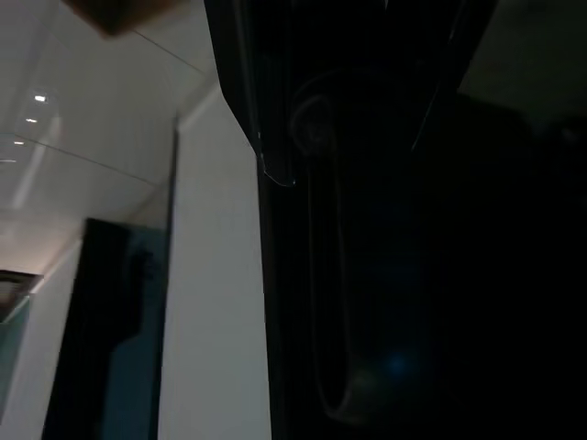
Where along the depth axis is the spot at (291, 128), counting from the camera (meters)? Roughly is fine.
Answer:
~0.07 m
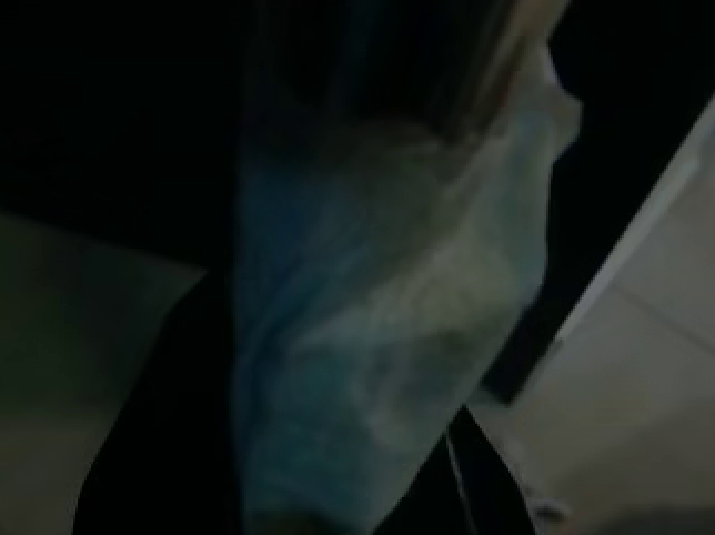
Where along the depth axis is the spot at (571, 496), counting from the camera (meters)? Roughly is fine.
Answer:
~0.83 m
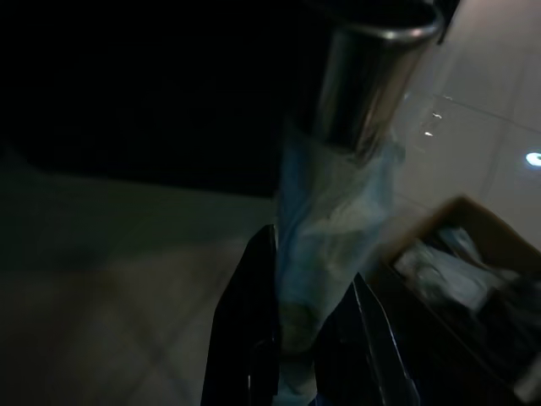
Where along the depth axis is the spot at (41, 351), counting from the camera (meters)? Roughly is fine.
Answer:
~0.78 m
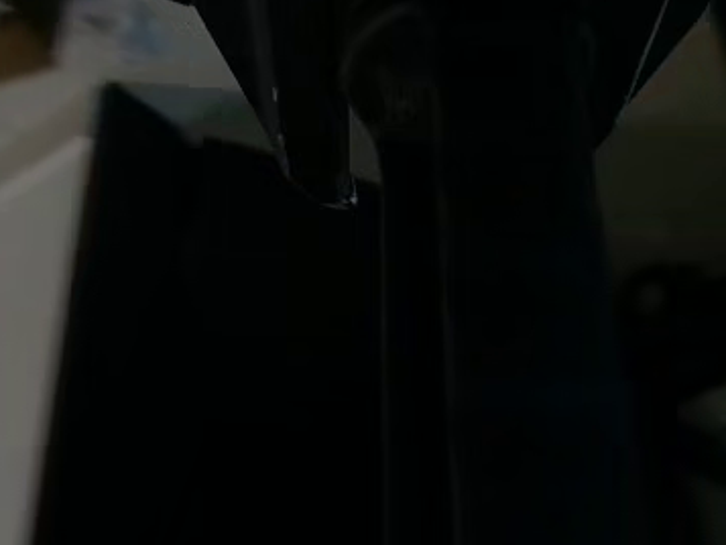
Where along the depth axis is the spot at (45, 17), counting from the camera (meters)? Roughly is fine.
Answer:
~0.88 m
